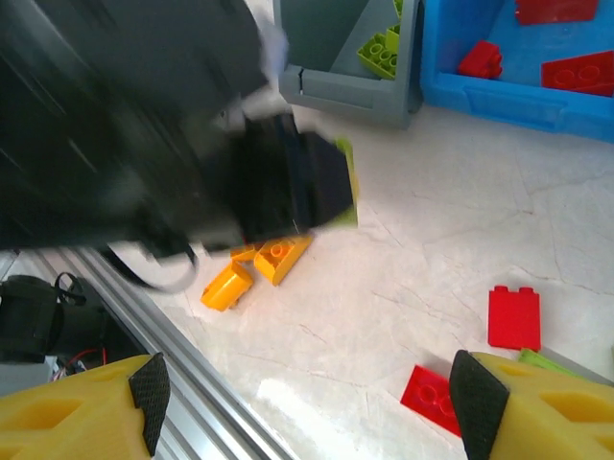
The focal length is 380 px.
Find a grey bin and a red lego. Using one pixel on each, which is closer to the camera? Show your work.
Grey bin: at (324, 79), depth ≈ 37.3 cm
Red lego: at (514, 325), depth ≈ 25.6 cm
Depths: 25.6 < 37.3
Closer to the camera: red lego
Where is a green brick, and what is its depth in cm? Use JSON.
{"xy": [376, 57], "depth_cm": 40.0}
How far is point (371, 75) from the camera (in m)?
0.418
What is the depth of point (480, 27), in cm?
34.7
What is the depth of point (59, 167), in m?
0.091
